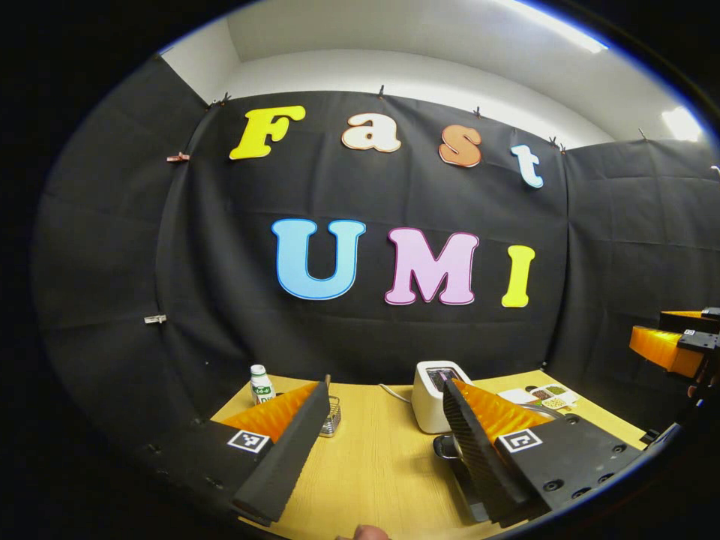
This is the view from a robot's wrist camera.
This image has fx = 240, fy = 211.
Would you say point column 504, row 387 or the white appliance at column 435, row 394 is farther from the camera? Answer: Point column 504, row 387, by depth.
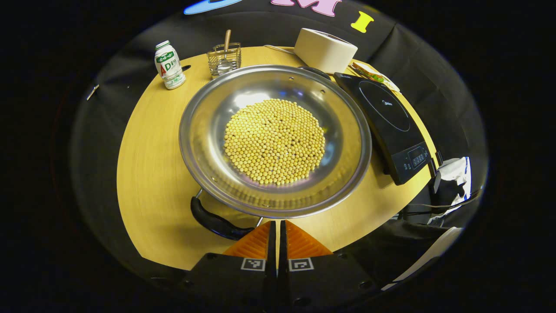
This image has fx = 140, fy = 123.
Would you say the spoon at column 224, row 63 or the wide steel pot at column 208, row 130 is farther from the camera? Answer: The spoon, by depth.
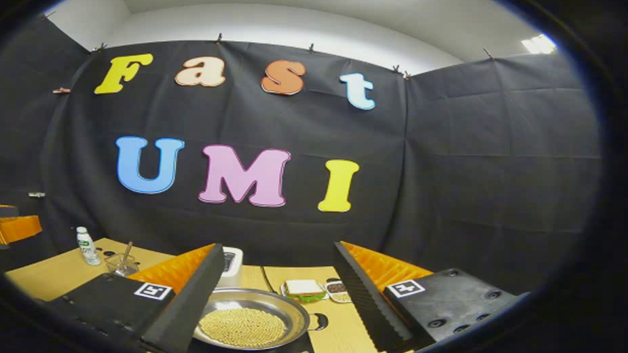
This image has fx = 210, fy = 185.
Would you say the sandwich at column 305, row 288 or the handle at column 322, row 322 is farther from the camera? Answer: The sandwich, by depth.
